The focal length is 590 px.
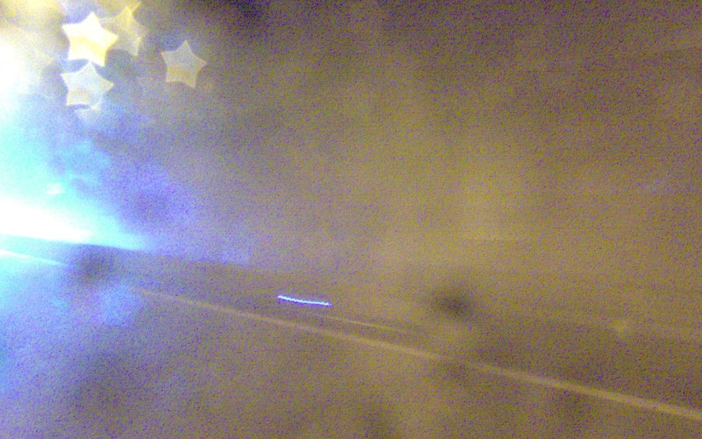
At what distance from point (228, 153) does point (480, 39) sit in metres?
5.05

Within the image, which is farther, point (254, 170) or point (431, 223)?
point (254, 170)

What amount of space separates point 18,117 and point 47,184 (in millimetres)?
2430

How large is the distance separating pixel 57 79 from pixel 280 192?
8.42 meters

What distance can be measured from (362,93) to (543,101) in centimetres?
261

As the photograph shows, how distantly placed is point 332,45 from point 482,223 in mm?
3275

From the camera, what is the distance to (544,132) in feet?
20.5

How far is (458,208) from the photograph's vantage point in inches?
275

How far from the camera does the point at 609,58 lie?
5687 millimetres

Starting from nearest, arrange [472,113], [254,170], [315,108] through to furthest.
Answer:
[472,113]
[315,108]
[254,170]

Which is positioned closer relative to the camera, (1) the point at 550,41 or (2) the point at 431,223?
(1) the point at 550,41

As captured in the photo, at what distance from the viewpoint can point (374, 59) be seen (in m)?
7.67

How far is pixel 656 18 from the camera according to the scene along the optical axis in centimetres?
536

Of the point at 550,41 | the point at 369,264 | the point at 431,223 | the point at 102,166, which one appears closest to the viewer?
the point at 550,41

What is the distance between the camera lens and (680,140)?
211 inches

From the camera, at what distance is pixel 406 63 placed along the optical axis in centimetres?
730

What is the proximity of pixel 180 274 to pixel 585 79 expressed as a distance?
26.1 ft

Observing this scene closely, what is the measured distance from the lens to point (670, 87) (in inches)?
212

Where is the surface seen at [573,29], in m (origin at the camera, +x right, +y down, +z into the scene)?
(2.27, -1.89, 5.90)

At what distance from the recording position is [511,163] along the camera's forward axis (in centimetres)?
653

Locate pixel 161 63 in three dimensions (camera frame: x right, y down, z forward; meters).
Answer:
(-3.57, -2.86, 10.99)

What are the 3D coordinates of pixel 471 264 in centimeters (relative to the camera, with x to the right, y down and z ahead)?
(137, 49, 678)

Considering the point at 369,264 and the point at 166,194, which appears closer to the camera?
the point at 369,264
